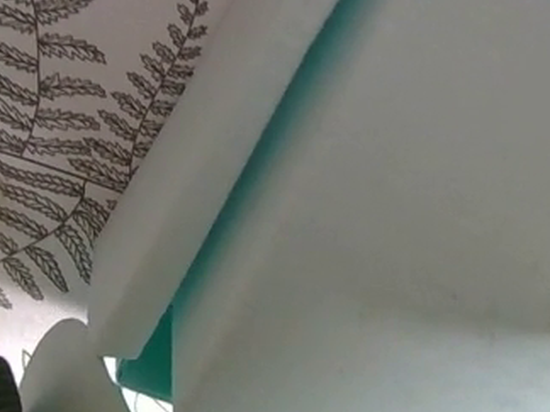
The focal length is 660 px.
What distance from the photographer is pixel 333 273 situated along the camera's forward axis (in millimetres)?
96

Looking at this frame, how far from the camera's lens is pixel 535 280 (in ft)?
0.357

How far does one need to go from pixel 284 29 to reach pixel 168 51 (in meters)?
0.036

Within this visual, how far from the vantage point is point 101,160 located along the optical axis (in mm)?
124

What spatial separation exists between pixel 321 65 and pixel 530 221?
4.3cm

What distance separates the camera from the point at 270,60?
0.092 metres

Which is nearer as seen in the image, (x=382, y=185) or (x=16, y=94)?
(x=382, y=185)

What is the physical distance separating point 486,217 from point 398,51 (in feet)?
0.101

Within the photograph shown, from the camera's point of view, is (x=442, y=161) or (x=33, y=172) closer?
(x=442, y=161)

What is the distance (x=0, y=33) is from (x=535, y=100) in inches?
3.48

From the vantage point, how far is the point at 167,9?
0.385ft

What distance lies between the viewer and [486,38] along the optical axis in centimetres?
9.4

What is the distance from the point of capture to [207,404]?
9.5cm

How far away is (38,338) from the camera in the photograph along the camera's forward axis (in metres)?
0.132

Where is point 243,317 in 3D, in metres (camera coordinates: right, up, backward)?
(-0.004, -0.015, -0.093)

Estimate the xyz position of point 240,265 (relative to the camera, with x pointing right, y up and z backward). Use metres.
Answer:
(-0.005, -0.008, -0.092)

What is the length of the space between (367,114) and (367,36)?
0.035 ft

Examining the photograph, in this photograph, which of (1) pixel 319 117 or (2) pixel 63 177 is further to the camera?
(2) pixel 63 177

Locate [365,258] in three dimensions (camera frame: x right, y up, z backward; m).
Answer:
(0.013, -0.007, -0.097)

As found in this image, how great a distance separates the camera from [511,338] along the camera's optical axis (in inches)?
4.34
